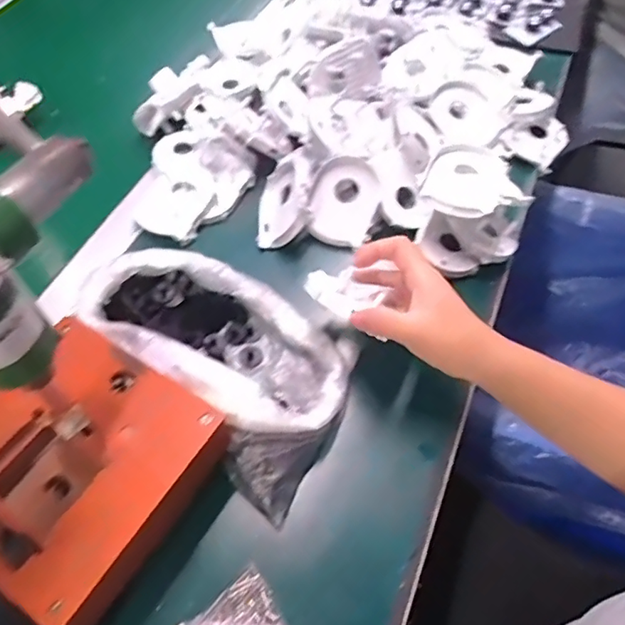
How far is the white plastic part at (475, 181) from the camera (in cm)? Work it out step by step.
Edges: (425, 176), (531, 199)
Real size ≈ 9.7 cm
Size in the image = √((531 − 425)² + (199 − 176)²) = 108 px
Focal length ≈ 540 px
Distance = focal length × real size ÷ size in the image = 540 × 9.7 ÷ 108 = 48.5 cm
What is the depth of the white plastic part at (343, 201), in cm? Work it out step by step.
Edges: (344, 155), (344, 248)
Real size ≈ 9.0 cm
Size in the image = 248 − 155 = 93 px
Distance = focal length × real size ÷ size in the image = 540 × 9.0 ÷ 93 = 52.3 cm
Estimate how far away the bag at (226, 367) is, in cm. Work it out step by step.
Edges: (122, 254), (316, 463)
Real size ≈ 23.1 cm
Size in the image = √((316 − 122)² + (463 − 254)²) = 285 px
Distance = focal length × real size ÷ size in the image = 540 × 23.1 ÷ 285 = 43.8 cm
